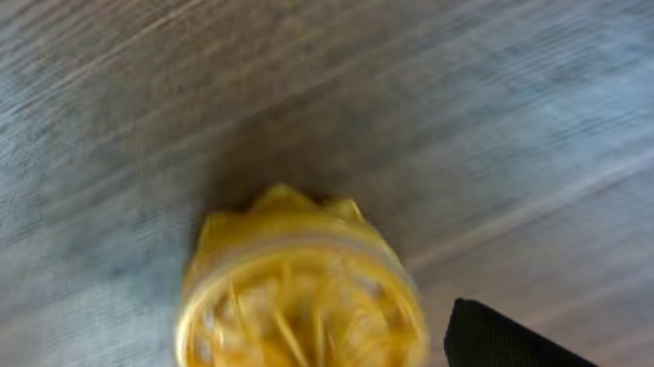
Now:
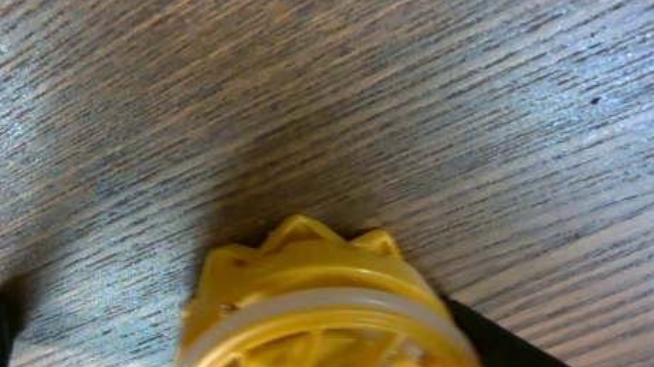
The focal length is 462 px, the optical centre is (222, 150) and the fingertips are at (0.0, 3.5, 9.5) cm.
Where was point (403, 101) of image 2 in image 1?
[358, 90]
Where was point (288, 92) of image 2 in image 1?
[266, 83]
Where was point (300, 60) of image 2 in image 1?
[275, 57]
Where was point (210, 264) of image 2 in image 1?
[206, 230]
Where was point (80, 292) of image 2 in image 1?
[92, 252]
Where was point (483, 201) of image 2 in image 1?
[427, 175]
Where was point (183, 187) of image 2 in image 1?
[182, 161]
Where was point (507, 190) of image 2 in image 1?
[447, 166]
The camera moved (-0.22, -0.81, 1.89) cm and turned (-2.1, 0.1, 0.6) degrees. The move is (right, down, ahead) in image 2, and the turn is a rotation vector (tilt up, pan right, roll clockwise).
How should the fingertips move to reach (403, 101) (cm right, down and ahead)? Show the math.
Match in image 1: (358, 90)
Lens distortion: small
Without the rotation = (358, 90) rotated by (2.1, -0.1, -0.6) degrees = (357, 71)
Parallax in x = 357 - 403 = -46 px
Pixels from centre = 357 - 222 = 135 px
Depth = (focal length · move right - pixels from centre · move ahead) / parallax = (462 · (-0.22) - 135 · 1.89) / (-46) = (-101.64 - 255.15) / (-46) = -356.79 / (-46) = 7.8 cm
Right of the camera = (x - centre x) · depth / focal length = (403 - 222) · 7.8 / 462 = 3.1 cm
Down from the camera = (y - centre y) · depth / focal length = (101 - 150) · 7.8 / 462 = -0.8 cm
Offset = (right, down, depth) - fingertips = (3.1, -0.8, 7.8) - (0.0, 3.5, 9.5) = (3.1, -4.3, -1.7) cm
Between the fingers? no
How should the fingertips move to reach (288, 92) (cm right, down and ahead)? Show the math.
Match in image 1: (266, 83)
Lens distortion: small
Without the rotation = (266, 83) rotated by (2.1, -0.1, -0.6) degrees = (265, 65)
Parallax in y = 65 - 92 = -27 px
Pixels from centre = 65 - 150 = -85 px
Depth = (focal length · move down - pixels from centre · move ahead) / parallax = (462 · (-0.81) - (-85) · 1.89) / (-27) = (-374.22 - (-160.65)) / (-27) = -213.57 / (-27) = 7.9 cm
Right of the camera = (x - centre x) · depth / focal length = (288 - 222) · 7.9 / 462 = 1.1 cm
Down from the camera = (y - centre y) · depth / focal length = (92 - 150) · 7.9 / 462 = -1.0 cm
Offset = (right, down, depth) - fingertips = (1.1, -1.0, 7.9) - (0.0, 3.5, 9.5) = (1.1, -4.5, -1.6) cm
Between the fingers? no
